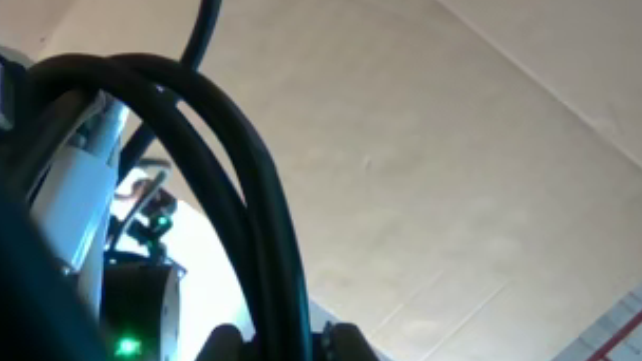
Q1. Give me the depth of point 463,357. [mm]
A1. 986 mm

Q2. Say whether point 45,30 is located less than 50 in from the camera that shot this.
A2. yes

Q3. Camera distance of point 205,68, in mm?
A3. 843 mm

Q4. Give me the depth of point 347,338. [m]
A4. 0.086 m

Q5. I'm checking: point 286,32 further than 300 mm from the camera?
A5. yes

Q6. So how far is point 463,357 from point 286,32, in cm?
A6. 51.0 cm

